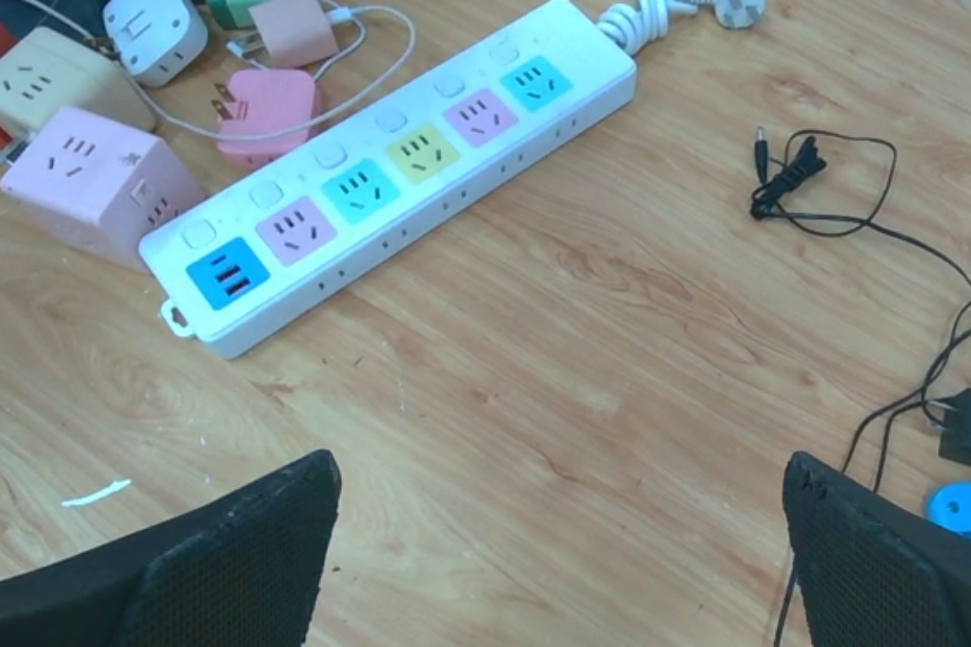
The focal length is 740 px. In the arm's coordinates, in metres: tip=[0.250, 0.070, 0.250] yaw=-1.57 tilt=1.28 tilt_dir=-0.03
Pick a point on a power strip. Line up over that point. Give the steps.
Power strip: pixel (314, 218)
Where the gripper would land: (542, 600)
Offset right in the picture ≈ -0.131 m
Offset up in the picture ≈ 0.197 m
Picture right, in the arm's axes = (cos(yaw), sin(yaw)) = (cos(-1.57), sin(-1.57)) = (0.001, -1.000)
Picture up, in the arm's axes = (-sin(yaw), cos(yaw)) = (1.000, 0.001)
Move = offset right × picture right + offset up × picture up = -0.131 × (0.001, -1.000) + 0.197 × (1.000, 0.001) = (0.197, 0.131) m
Target = tip + move = (0.250, 0.070) + (0.197, 0.131) = (0.447, 0.201) m
Length of the move = √(0.197² + 0.131²) = 0.237 m
Already lined up (within 0.02 m)? 0.237 ≥ 0.02, so no
